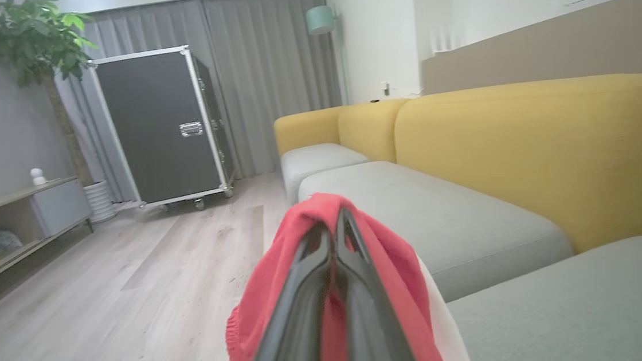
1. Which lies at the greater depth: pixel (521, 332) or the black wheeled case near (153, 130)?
The black wheeled case near (153, 130), it's more distant.
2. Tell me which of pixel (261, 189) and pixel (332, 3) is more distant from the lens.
It would be pixel (332, 3).
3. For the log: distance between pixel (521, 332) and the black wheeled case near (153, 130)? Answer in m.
Approximately 2.52m.
